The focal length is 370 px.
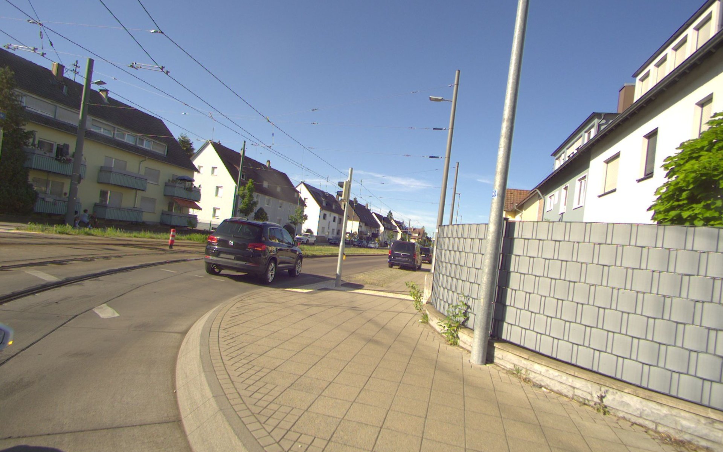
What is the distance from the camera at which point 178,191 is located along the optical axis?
37.8 metres

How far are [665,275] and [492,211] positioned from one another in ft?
5.67

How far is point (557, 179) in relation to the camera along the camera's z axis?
23.0 meters

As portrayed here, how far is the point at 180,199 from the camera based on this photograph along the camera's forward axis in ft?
126

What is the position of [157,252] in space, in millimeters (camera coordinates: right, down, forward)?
(-7780, 606, 14062)

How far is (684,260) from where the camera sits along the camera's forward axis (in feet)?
10.4

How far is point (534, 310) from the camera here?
4164 mm

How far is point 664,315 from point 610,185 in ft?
44.8

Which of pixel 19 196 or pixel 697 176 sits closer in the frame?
pixel 697 176

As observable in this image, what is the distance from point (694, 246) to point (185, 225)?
138 feet

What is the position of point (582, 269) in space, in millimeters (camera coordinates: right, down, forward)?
(2249, 332, 3813)

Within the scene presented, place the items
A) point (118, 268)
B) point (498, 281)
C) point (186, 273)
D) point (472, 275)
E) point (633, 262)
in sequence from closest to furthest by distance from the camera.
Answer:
1. point (633, 262)
2. point (498, 281)
3. point (472, 275)
4. point (118, 268)
5. point (186, 273)

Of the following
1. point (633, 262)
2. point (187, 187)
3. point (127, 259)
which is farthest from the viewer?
point (187, 187)

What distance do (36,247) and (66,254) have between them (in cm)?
151

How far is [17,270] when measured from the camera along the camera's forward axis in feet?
23.9

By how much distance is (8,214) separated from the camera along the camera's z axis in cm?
2099

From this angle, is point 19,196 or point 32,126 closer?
point 19,196

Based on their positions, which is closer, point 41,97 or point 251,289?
point 251,289

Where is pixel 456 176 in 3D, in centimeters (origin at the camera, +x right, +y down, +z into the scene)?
(922, -561, 3656)

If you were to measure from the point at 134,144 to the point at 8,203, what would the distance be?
49.6 ft

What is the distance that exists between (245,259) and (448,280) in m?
5.50

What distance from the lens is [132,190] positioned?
33.9 meters

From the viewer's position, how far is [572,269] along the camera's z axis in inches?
153
